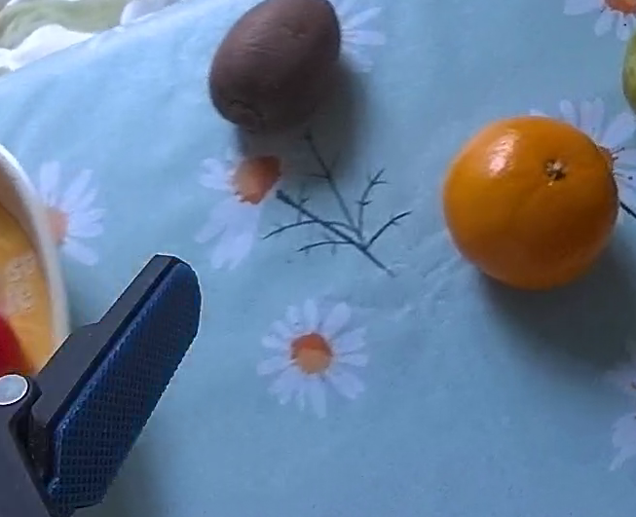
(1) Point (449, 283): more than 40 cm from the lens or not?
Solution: No.
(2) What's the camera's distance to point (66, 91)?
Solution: 27.3 cm.
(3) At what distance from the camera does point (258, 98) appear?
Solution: 22.2 cm.
